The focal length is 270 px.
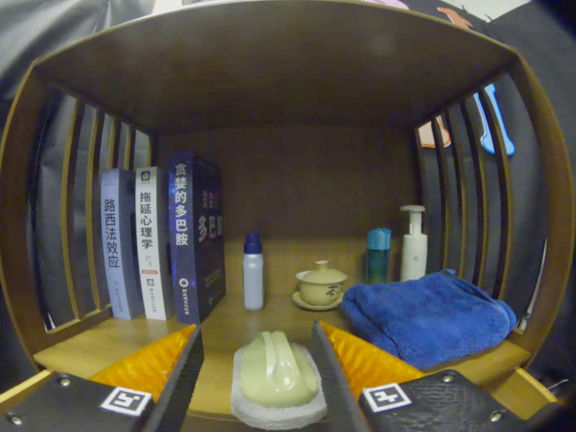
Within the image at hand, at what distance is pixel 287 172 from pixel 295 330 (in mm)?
323

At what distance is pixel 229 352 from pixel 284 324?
0.339 feet

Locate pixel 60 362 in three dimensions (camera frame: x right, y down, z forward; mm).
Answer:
(-228, 172, 156)

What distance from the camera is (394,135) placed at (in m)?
0.500

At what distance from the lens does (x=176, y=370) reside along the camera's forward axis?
0.086 metres

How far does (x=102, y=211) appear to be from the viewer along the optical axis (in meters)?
0.312

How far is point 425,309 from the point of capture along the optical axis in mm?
250

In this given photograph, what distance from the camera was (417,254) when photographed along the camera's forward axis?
1.335 ft

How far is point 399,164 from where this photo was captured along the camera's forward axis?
0.500m

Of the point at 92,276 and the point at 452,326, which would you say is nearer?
the point at 452,326

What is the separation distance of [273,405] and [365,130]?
1.731 feet

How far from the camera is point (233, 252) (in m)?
0.494

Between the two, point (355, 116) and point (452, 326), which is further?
point (355, 116)

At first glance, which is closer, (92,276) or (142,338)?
(142,338)

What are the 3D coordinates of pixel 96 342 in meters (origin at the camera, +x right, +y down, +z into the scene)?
(-0.223, 0.172, 0.222)

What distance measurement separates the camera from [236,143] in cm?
50.2

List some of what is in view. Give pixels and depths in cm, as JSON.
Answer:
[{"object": "pale scrub brush", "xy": [276, 380], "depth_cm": 15.2}]

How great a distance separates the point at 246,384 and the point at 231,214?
379 millimetres
